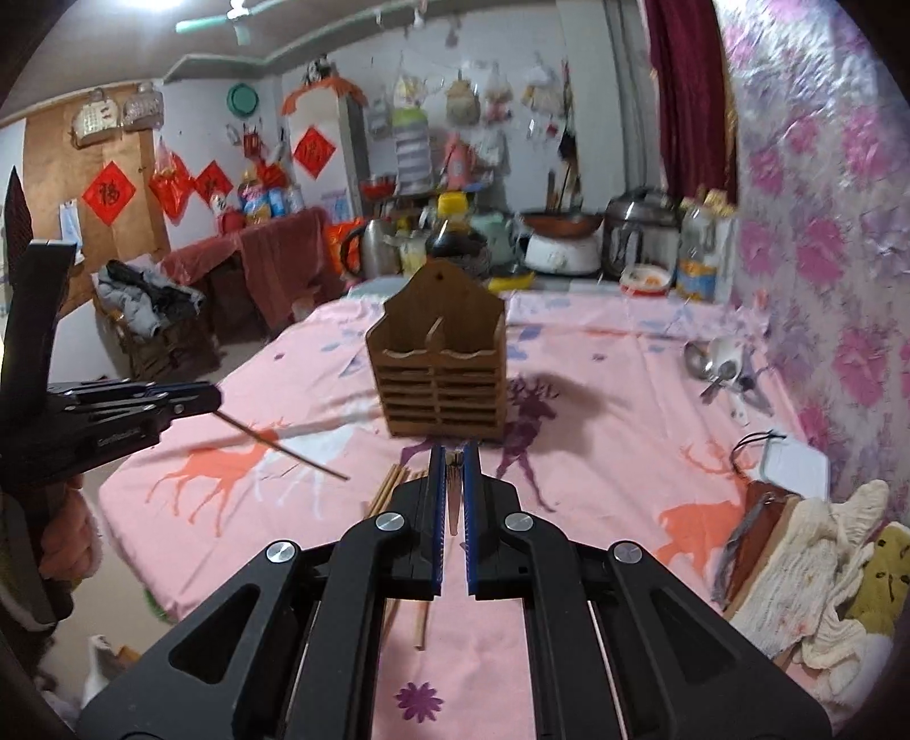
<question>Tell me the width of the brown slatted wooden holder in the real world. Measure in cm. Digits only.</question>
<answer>14.7</answer>
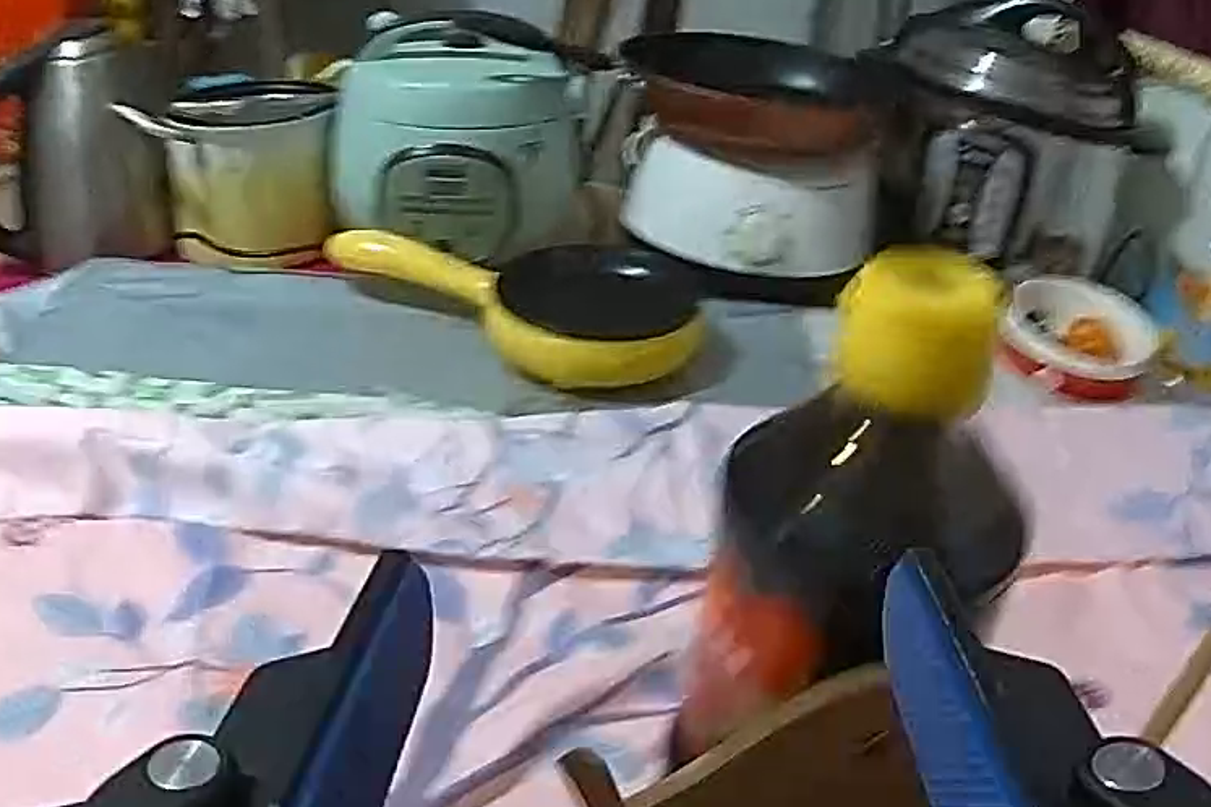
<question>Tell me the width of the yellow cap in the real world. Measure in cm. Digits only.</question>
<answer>3.3</answer>
